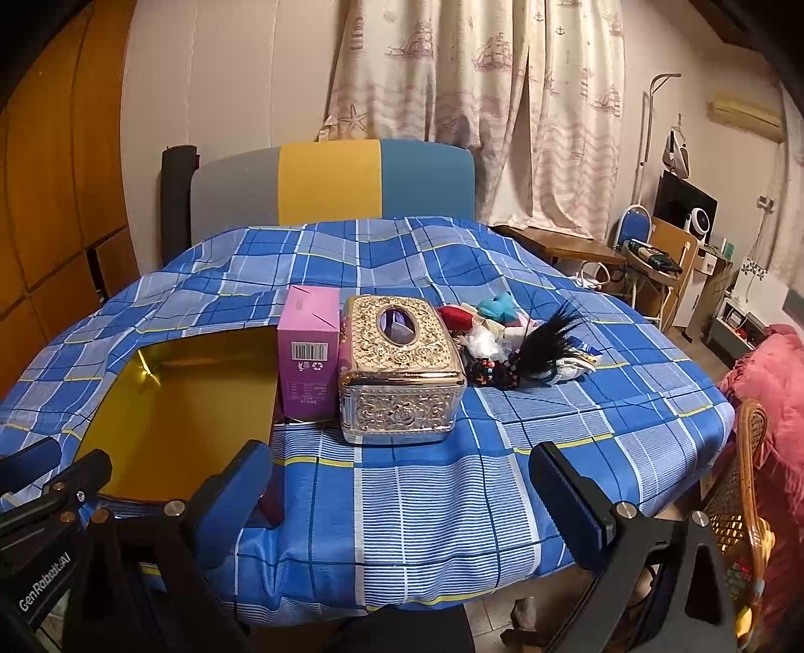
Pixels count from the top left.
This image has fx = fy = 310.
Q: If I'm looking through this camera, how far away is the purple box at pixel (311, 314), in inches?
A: 11.7 inches
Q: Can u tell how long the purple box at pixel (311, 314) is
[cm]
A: 15.3 centimeters
